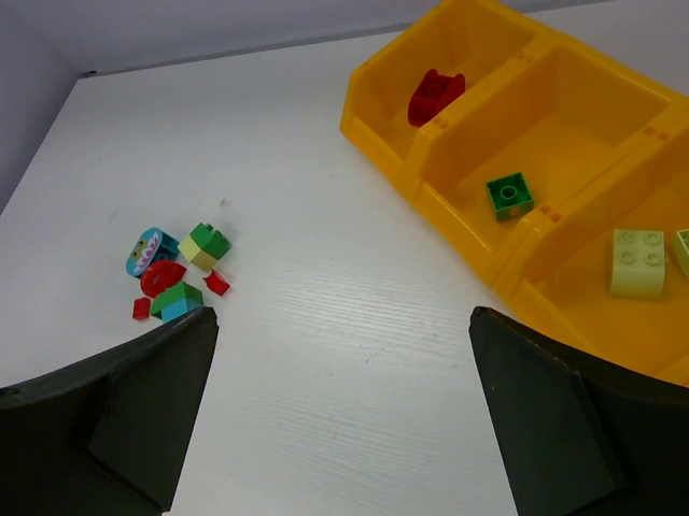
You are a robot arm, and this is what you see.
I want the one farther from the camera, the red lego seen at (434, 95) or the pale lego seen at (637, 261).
the red lego
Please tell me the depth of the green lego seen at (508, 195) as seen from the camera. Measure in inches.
14.4 in
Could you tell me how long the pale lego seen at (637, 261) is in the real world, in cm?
5.0 cm
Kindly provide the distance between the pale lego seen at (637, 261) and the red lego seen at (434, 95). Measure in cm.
23.0 cm
